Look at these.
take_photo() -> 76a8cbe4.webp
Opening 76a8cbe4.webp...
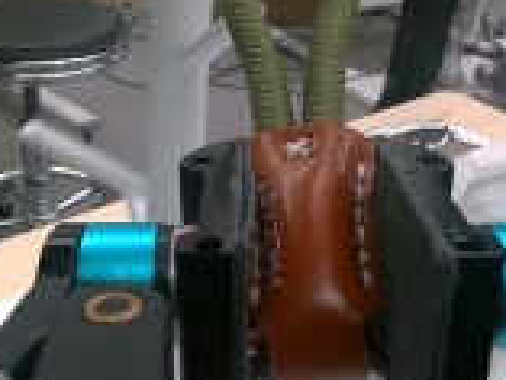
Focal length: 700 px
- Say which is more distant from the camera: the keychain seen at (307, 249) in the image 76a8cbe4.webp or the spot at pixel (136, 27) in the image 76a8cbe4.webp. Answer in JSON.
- {"value": "spot at pixel (136, 27) in the image 76a8cbe4.webp"}
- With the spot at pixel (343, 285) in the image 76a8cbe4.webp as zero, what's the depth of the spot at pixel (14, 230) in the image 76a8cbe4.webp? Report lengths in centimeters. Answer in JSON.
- {"value_cm": 130.5}
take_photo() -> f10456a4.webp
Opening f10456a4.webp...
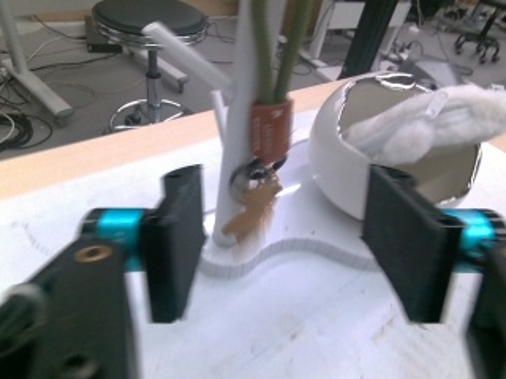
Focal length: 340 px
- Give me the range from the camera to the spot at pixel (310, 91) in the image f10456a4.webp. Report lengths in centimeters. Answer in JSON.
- {"value_cm": 53.9}
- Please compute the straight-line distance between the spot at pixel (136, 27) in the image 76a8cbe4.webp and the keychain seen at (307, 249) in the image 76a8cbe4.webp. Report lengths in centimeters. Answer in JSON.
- {"value_cm": 259.8}
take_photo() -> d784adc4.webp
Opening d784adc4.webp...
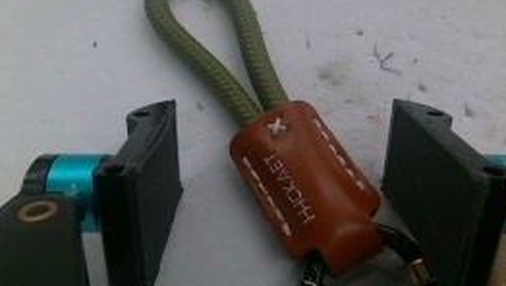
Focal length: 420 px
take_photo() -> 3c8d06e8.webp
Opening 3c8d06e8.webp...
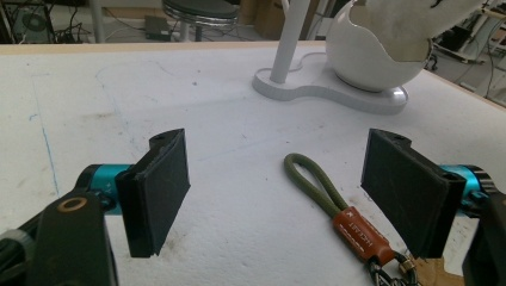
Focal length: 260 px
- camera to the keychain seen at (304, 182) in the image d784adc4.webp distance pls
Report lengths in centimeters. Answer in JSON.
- {"value_cm": 9.4}
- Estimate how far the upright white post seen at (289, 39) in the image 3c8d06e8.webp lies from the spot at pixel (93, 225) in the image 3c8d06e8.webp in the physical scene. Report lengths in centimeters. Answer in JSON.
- {"value_cm": 27.9}
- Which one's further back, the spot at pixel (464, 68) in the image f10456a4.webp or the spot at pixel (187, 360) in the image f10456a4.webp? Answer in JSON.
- {"value": "spot at pixel (464, 68) in the image f10456a4.webp"}
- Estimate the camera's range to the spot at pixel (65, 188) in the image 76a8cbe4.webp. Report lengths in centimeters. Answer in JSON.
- {"value_cm": 148.3}
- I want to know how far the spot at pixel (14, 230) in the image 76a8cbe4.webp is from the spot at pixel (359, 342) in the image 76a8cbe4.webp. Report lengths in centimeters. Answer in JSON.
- {"value_cm": 139.9}
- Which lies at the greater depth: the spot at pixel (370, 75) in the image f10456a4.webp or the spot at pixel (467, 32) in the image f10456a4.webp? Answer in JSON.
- {"value": "spot at pixel (467, 32) in the image f10456a4.webp"}
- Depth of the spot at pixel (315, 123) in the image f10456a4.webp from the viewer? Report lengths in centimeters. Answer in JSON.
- {"value_cm": 27.7}
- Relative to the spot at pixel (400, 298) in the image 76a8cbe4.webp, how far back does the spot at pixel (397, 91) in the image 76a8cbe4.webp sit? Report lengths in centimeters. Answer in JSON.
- {"value_cm": 141.7}
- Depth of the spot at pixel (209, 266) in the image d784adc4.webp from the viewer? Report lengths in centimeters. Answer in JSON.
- {"value_cm": 9.9}
